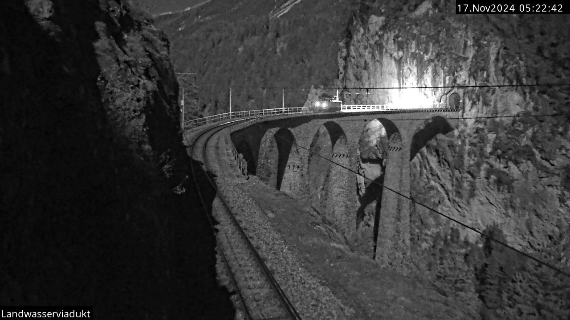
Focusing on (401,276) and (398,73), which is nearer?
(401,276)

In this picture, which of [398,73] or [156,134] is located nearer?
[156,134]

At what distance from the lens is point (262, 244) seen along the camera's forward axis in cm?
1322

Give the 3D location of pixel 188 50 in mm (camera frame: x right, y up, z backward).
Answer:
(-20701, 23366, -77500)

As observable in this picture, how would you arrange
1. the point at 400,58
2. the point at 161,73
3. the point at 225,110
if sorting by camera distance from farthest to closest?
the point at 225,110
the point at 400,58
the point at 161,73

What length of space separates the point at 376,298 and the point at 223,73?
64648 millimetres

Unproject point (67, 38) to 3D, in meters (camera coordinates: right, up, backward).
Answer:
(-5.54, 3.10, -9.22)

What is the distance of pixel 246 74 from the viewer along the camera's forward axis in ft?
225

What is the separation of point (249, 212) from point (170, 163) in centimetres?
397

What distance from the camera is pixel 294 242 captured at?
46.7 ft

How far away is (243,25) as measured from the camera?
250 feet

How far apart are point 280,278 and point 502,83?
33842 millimetres

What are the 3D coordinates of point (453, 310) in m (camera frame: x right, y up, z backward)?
(9.11, -8.15, -19.55)

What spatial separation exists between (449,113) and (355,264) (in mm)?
28727

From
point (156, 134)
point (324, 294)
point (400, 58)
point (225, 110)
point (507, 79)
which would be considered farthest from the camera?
point (225, 110)

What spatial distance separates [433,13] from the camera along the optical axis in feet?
136

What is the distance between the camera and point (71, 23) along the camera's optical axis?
10289 mm

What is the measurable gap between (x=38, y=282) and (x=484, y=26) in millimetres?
41558

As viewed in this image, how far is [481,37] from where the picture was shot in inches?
1423

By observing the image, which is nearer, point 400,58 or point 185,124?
point 185,124

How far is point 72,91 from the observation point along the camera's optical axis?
8.49m

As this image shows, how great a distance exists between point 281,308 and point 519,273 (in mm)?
30086

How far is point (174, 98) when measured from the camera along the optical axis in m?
18.5
